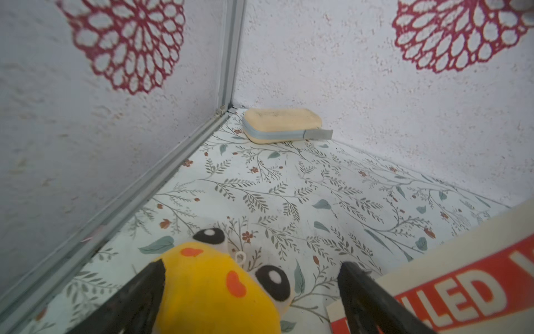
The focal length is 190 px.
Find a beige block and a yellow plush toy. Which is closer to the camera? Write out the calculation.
Beige block: pixel (283, 124), depth ≈ 36.0 cm
Yellow plush toy: pixel (208, 289), depth ≈ 10.8 cm
Comparison: 10.8 < 36.0
Closer to the camera: yellow plush toy
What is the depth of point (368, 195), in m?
0.326
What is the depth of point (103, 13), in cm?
18.3
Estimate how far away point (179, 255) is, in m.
0.125
